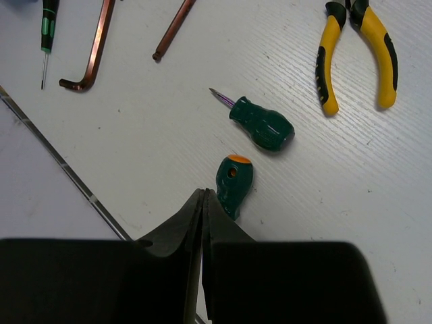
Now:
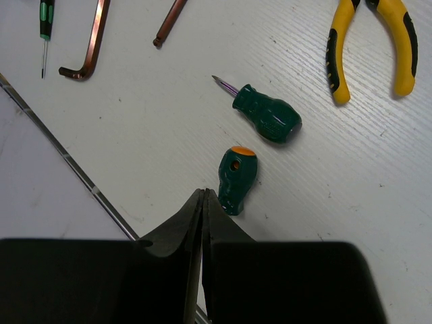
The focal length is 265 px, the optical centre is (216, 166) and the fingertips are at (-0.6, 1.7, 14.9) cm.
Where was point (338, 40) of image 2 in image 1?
[326, 57]
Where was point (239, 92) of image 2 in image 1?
[235, 104]
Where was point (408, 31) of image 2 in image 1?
[388, 50]
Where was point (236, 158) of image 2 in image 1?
[233, 166]
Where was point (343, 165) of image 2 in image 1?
[333, 172]
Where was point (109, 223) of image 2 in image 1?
[106, 230]
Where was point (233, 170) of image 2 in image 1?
[230, 177]
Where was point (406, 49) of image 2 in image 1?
[388, 66]
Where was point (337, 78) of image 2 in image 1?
[326, 91]
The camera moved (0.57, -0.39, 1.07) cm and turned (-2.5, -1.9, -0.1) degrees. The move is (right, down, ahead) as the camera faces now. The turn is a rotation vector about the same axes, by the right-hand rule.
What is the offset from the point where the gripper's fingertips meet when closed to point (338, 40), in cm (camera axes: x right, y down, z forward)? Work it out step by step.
Match in image 1: (326, 57)
Lens distortion: small
Without the rotation = (326, 57) rotated by (2.5, 1.9, 0.1) degrees = (339, 42)
Shift in y = 42 - 40 = 2 px, too small to triangulate
Estimated depth ≈ 20.5 cm
Right of the camera ≈ 9.6 cm
Down from the camera ≈ -9.8 cm
Offset = (right, down, depth) - fingertips = (9.6, -9.8, 20.5) - (-0.6, 1.7, 14.9) = (10.2, -11.5, 5.6) cm
Is that point where the fingertips would close? no
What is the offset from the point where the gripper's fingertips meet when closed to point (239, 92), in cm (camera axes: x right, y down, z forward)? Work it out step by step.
Match in image 1: (235, 104)
Lens distortion: small
Without the rotation = (235, 104) rotated by (2.5, 1.9, 0.1) degrees = (244, 92)
Shift in x = 244 - 239 = 5 px, too small to triangulate
Estimated depth ≈ 22.7 cm
Right of the camera = (x - centre x) × depth / focal length = (239 - 216) × 22.7 / 265 = 2.0 cm
Down from the camera = (y - centre y) × depth / focal length = (92 - 166) × 22.7 / 265 = -6.3 cm
Offset = (right, down, depth) - fingertips = (2.0, -6.3, 22.7) - (-0.6, 1.7, 14.9) = (2.6, -8.0, 7.8) cm
Is that point where the fingertips would close? no
